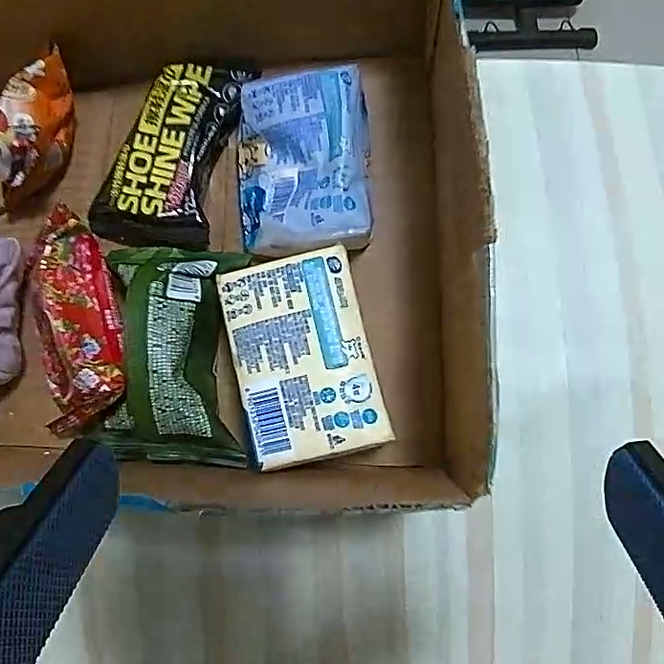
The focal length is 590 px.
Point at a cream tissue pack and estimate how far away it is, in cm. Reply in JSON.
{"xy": [307, 360], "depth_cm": 24.2}
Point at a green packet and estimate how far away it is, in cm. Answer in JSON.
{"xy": [173, 355], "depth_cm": 25.0}
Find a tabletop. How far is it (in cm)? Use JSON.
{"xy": [632, 240], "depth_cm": 30.9}
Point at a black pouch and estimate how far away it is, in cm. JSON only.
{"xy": [173, 154], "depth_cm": 29.6}
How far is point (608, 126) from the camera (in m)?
0.326
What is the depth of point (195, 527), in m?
0.280
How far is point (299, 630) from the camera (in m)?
0.264
